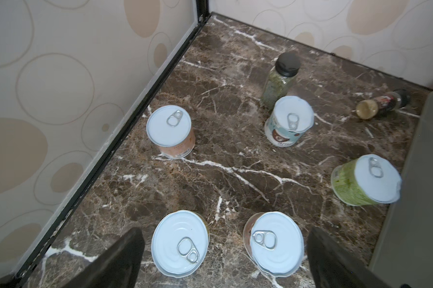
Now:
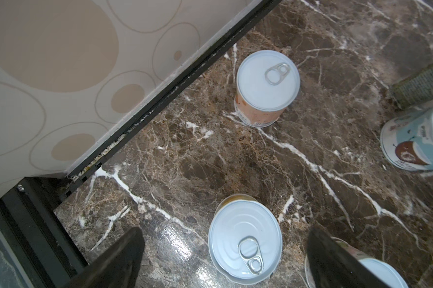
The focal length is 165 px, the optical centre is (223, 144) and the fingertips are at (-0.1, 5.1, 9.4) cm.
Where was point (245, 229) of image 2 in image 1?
[179, 234]
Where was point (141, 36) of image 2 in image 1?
[66, 126]
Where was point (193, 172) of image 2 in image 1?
[138, 213]
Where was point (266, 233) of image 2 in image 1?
[195, 229]
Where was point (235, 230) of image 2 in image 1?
[172, 238]
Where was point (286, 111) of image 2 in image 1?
[199, 138]
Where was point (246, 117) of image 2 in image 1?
[168, 154]
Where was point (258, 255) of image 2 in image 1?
[193, 248]
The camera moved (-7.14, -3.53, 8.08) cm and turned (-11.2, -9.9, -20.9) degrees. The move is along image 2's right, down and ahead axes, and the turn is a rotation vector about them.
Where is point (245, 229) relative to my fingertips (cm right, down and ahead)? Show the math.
Same point in image 1: (179, 234)
Lens distortion: small
With the camera's turn undone = (179, 234) rotated by (11.2, 9.9, 20.9) degrees = (190, 180)
Shift in x = 190 - 245 = -55 px
Pixels from centre = 190 - 223 = -33 px
Depth = (focal length · move right - pixels from centre · move ahead) / shift = (165 · (-7.14) - (-33) · 8.08) / (-55) = (-1178.1 - (-266.64)) / (-55) = -911.46 / (-55) = 16.6 cm
Right of the camera ≈ 2.2 cm
Down from the camera ≈ 8.0 cm
From the fingertips = (right, down, depth) - fingertips = (2.2, 8.0, 16.6) - (-0.1, 5.1, 9.4) = (2.3, 2.9, 7.2) cm
Between the fingers? no
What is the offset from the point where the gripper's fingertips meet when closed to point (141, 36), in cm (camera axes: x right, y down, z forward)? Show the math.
Same point in image 1: (66, 126)
Lens distortion: small, but non-square pixels can throw off triangulation
Depth ≈ 22.4 cm
Right of the camera ≈ -11.2 cm
Down from the camera ≈ -13.7 cm
From the fingertips = (right, down, depth) - fingertips = (-11.2, -13.7, 22.4) - (-0.1, 5.1, 9.4) = (-11.1, -18.8, 13.0) cm
Between the fingers? no
